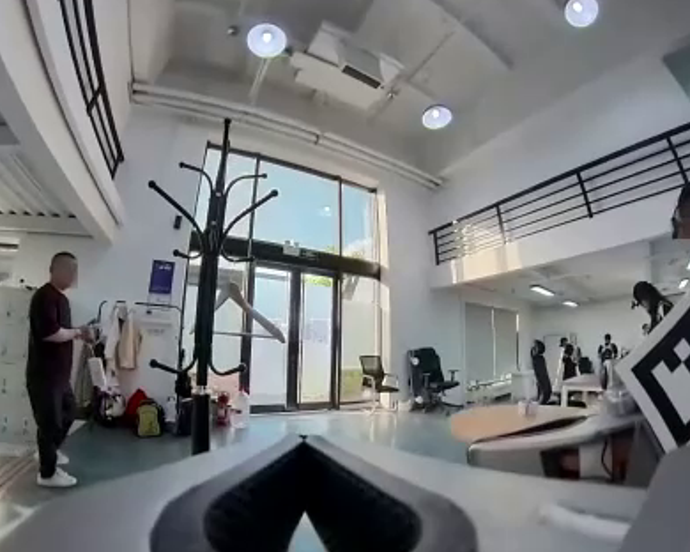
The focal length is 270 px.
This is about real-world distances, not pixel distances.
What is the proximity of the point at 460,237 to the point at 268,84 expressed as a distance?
4437 millimetres

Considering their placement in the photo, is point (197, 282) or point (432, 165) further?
point (432, 165)

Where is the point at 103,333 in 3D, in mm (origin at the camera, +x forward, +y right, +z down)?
(2131, -2591, 590)

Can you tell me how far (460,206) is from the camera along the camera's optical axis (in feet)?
16.722

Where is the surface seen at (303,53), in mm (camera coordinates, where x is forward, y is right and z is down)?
(3140, -459, -3106)

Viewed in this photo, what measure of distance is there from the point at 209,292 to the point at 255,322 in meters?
3.268

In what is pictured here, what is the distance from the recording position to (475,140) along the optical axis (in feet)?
15.574

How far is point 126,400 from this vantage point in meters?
2.180

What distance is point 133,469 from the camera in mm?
1340

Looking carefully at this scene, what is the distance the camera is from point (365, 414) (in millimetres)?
3909

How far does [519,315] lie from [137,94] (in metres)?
8.678

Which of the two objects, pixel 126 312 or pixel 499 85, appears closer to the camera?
pixel 126 312

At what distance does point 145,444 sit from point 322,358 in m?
2.842

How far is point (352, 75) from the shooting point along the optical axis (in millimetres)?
3117

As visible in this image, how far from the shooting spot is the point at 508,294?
5.596 meters

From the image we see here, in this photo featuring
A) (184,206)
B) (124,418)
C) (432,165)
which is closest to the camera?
(124,418)

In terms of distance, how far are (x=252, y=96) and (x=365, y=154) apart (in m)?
2.205

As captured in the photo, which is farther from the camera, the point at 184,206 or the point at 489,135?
the point at 489,135

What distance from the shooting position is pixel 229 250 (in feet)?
12.048

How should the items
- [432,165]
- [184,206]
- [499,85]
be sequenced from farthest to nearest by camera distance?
1. [432,165]
2. [499,85]
3. [184,206]

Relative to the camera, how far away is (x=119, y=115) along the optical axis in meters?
2.590

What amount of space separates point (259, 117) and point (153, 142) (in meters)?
1.681

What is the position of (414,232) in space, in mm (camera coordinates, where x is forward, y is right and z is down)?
(5390, 1409, -874)
